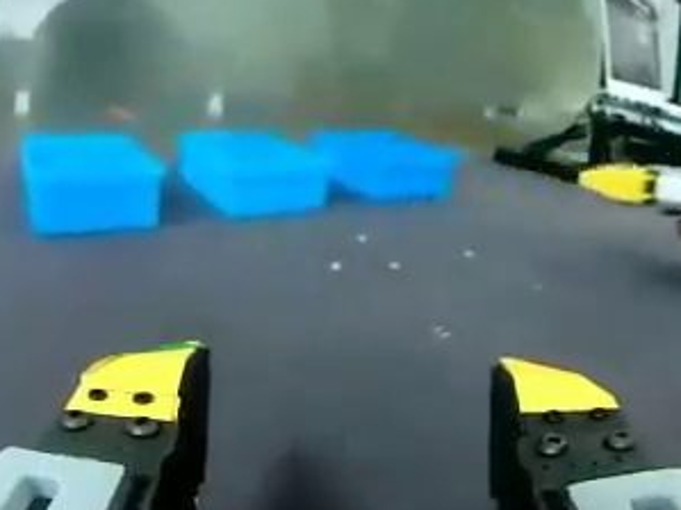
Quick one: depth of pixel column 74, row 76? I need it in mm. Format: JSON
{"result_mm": 555}

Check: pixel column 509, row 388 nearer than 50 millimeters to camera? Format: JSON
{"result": false}

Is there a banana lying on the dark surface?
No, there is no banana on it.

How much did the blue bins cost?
I can't tell the price of the bins from a photo.

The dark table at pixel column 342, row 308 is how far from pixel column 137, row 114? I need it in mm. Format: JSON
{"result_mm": 493}

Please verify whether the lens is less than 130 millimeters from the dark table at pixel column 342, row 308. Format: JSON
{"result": false}

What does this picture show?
A gripper with yellow-tipped fingers is held over a dark surface with a few tiny pale items on it and three blue bins, with another robot arm partly visible at the right.

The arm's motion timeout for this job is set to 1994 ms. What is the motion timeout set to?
1994 ms

